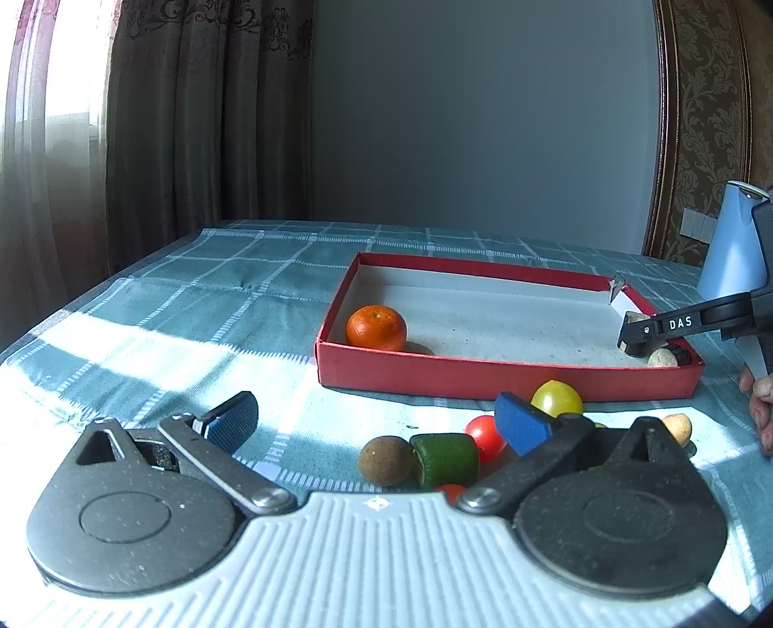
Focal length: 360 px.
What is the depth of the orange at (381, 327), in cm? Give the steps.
Real size: about 4.3 cm
Edges: (346, 324), (406, 330)
Size in the image = sqrt((406 - 346)^2 + (330 - 324)^2) = 60 px
Distance = focal length * real size / size in the image = 360 * 4.3 / 60 = 25.8 cm
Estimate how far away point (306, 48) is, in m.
1.08
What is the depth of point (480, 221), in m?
1.20
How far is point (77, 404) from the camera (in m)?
0.18
